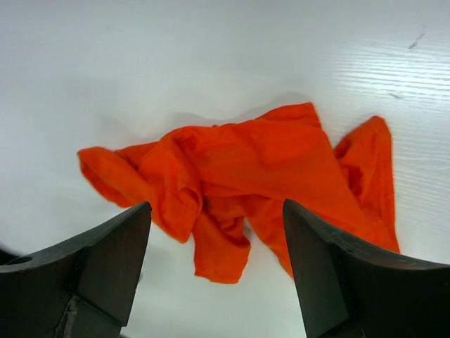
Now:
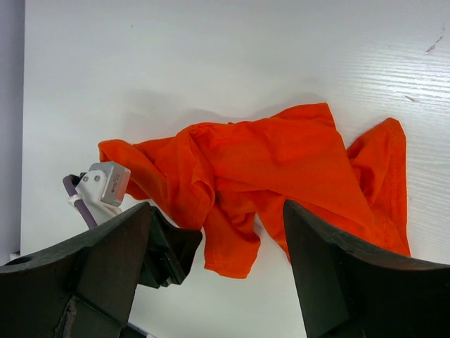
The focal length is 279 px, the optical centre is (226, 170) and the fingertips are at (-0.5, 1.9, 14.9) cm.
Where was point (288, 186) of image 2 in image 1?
[277, 189]
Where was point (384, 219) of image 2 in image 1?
[374, 217]
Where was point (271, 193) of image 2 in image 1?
[259, 197]
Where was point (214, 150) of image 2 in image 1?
[200, 154]
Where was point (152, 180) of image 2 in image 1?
[137, 188]
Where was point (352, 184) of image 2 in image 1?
[341, 184]
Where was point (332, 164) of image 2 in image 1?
[320, 164]
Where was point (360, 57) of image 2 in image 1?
[343, 55]
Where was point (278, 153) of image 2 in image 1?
[265, 155]
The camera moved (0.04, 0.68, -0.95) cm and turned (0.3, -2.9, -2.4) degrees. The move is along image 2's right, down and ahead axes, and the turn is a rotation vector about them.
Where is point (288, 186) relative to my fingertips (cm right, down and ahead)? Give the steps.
Same point in image 1: (277, 189)
Lens distortion: small
Corrected for the turn = (277, 189) rotated by (-0.3, 2.9, 2.4) degrees = (291, 193)
Disparity in y = 193 - 186 = 7 px, too small to triangulate
Estimated depth ≈ 29.1 cm
Right of the camera = (x - centre x) × depth / focal length = (288 - 226) × 29.1 / 279 = 6.5 cm
Down from the camera = (y - centre y) × depth / focal length = (186 - 170) × 29.1 / 279 = 1.7 cm
From the fingertips = (right, down, depth) - fingertips = (6.5, 1.7, 29.1) - (-0.5, 1.9, 14.9) = (7.0, -0.2, 14.2) cm
Between the fingers? no
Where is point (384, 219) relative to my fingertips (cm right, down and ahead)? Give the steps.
Same point in image 1: (374, 217)
Lens distortion: small
Corrected for the turn = (374, 217) rotated by (-0.3, 2.9, 2.4) degrees = (391, 227)
Disparity in y = 227 - 219 = 8 px, too small to triangulate
Estimated depth ≈ 29.5 cm
Right of the camera ≈ 17.0 cm
Down from the camera ≈ 5.2 cm
From the fingertips = (right, down, depth) - fingertips = (17.0, 5.2, 29.5) - (-0.5, 1.9, 14.9) = (17.5, 3.3, 14.6) cm
Between the fingers? no
